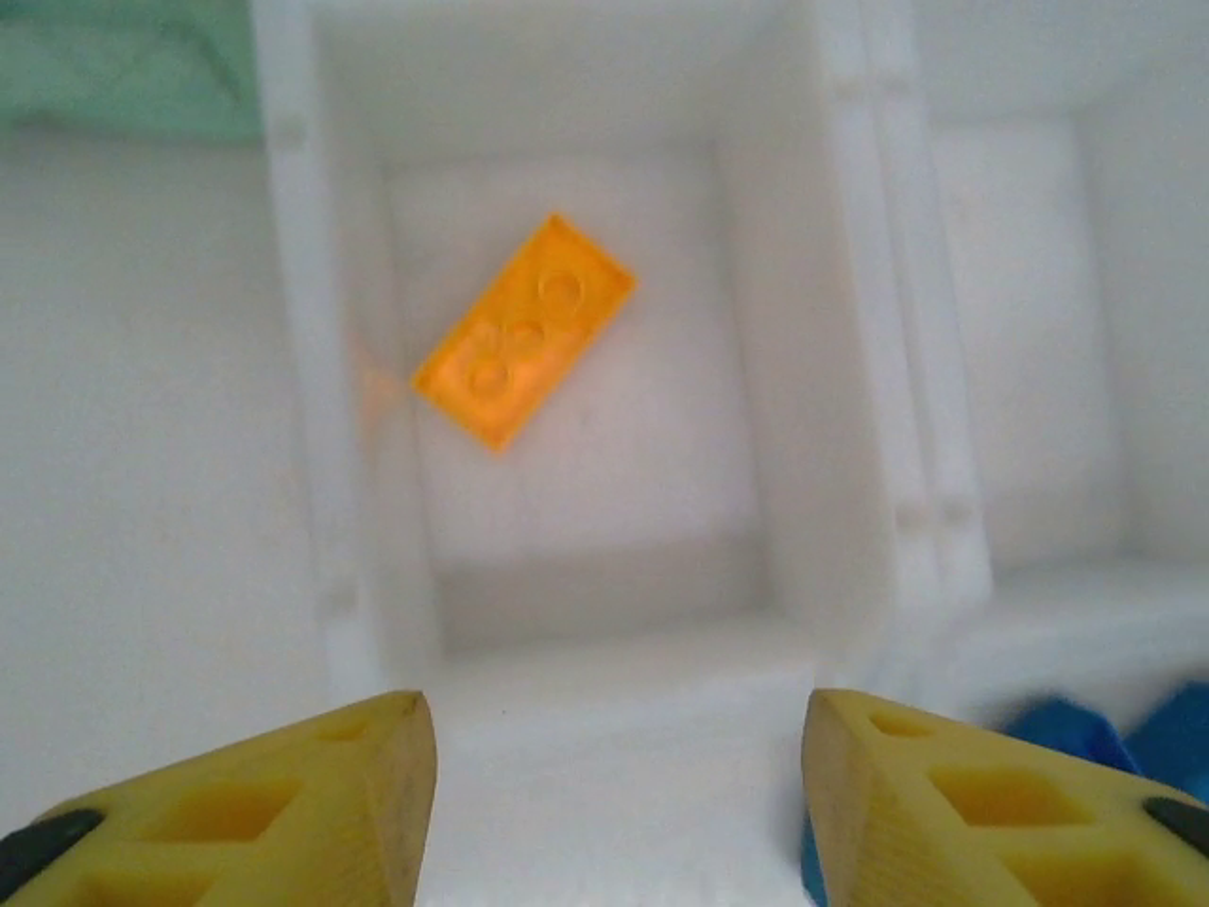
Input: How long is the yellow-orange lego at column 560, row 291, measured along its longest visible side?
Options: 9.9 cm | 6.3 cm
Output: 6.3 cm
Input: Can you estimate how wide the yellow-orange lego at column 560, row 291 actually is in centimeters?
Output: 3.1 cm.
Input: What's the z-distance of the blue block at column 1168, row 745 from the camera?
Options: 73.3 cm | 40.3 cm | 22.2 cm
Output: 22.2 cm
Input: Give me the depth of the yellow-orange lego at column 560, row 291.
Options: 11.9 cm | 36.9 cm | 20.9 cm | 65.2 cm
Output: 20.9 cm
